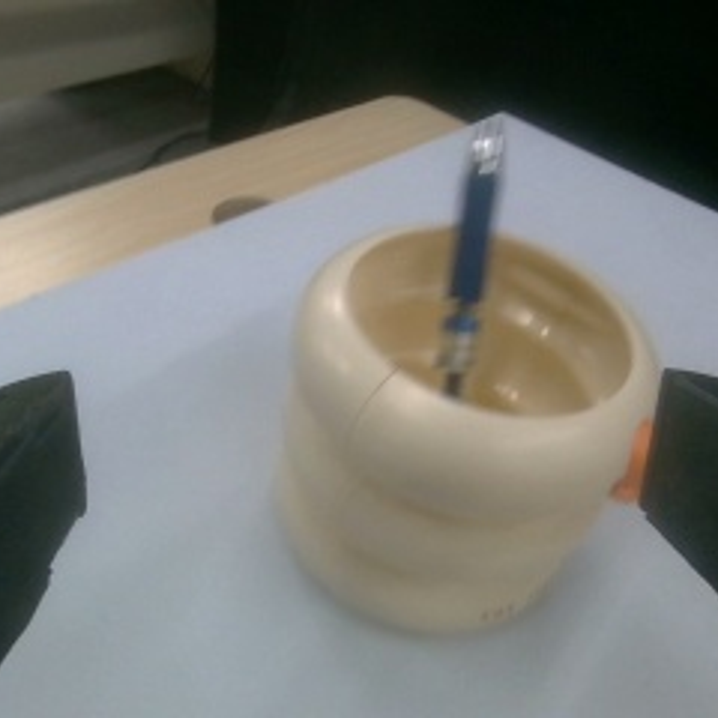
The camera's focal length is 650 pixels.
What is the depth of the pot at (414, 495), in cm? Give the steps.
True span: about 8.9 cm
Opposite edges: (289, 409), (627, 457)
Apparent span = sqrt((627 - 289)^2 + (457 - 409)^2) = 341 px
Depth = focal length * true span / apparent span = 650 * 8.9 / 341 = 17.0 cm
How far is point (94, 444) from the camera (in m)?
0.249
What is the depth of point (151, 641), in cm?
19.9
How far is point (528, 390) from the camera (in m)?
0.231
